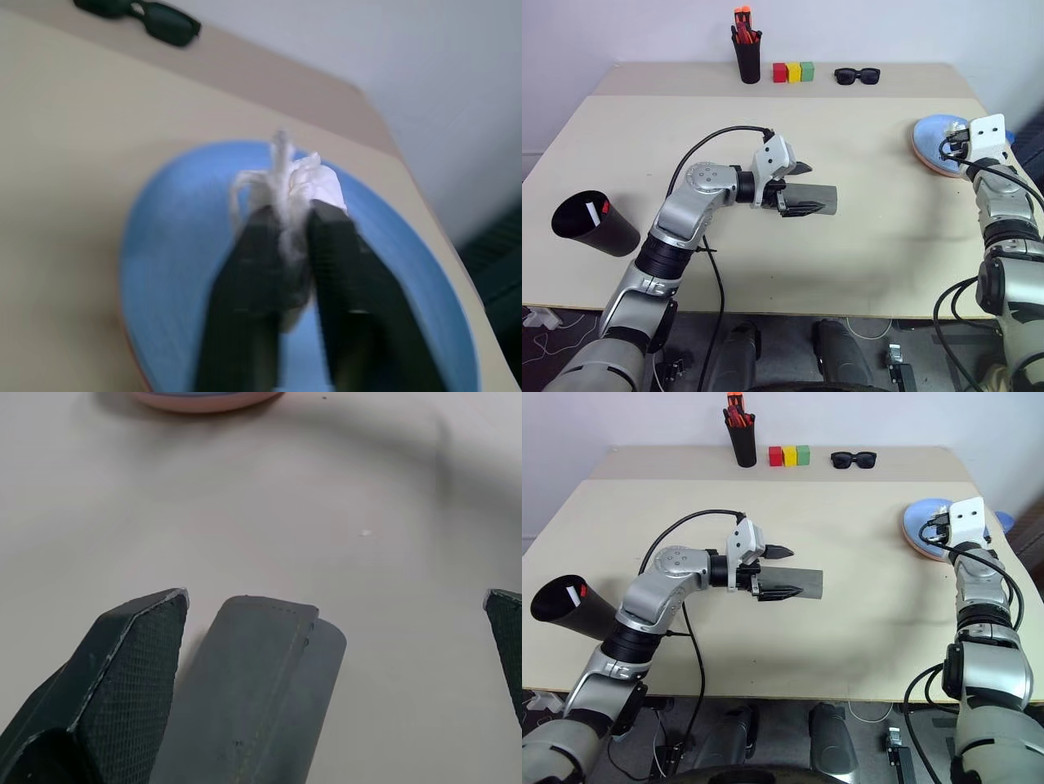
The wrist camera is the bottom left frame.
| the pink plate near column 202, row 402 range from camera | 36.6 centimeters |
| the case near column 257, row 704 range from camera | 16.7 centimeters |
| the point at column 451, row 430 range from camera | 34.5 centimeters |
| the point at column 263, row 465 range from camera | 33.2 centimeters |
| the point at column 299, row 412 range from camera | 38.1 centimeters |
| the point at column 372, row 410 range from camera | 37.3 centimeters |
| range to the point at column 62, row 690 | 6.5 centimeters |
